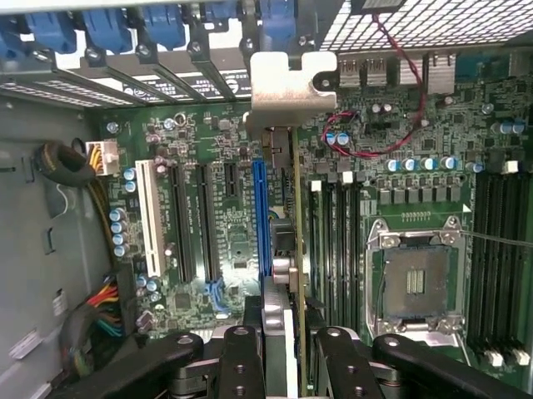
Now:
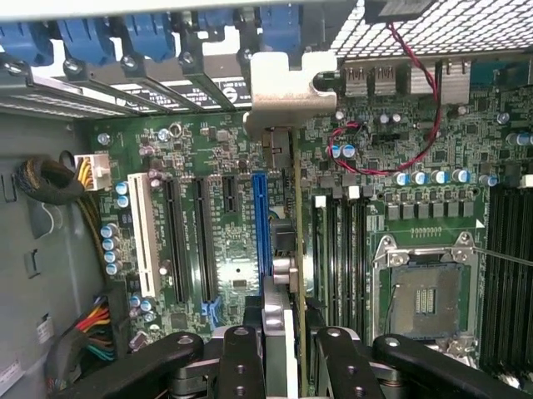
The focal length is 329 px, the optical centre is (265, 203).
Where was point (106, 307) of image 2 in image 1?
[114, 285]
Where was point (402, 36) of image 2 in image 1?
[389, 29]
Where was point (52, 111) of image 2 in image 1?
[66, 99]
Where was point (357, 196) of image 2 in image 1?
[351, 181]
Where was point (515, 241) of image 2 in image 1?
[500, 223]
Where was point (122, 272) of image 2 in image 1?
[129, 254]
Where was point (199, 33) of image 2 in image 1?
[206, 24]
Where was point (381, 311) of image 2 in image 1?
[373, 291]
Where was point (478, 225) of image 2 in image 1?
[465, 210]
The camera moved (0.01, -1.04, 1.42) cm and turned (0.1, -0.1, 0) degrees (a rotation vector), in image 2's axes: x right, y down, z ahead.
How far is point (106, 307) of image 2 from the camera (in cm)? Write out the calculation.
Match in image 1: (114, 285)
Lens distortion: small
Corrected for the turn = (114, 285) rotated by (-0.1, 0.1, 0) degrees = (115, 286)
Disparity in y = 286 - 307 = -21 px
Pixels from centre = 286 - 203 = 83 px
Depth = (focal length * move down - pixels from centre * move ahead) / disparity = (329 * (-1.04) - 83 * 1.42) / (-21) = (-342.16 - 117.86) / (-21) = -460.02 / (-21) = 21.9 cm
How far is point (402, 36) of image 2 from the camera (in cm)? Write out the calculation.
Match in image 1: (389, 29)
Lens distortion: small
Corrected for the turn = (389, 29) rotated by (-0.1, 0.1, 0) degrees = (390, 30)
Disparity in x = 390 - 402 = -12 px
Pixels from centre = 390 - 265 = 125 px
Depth = (focal length * move right - pixels from centre * move ahead) / disparity = (329 * 0.01 - 125 * 1.42) / (-12) = (3.29 - 177.5) / (-12) = -174.21 / (-12) = 14.5 cm
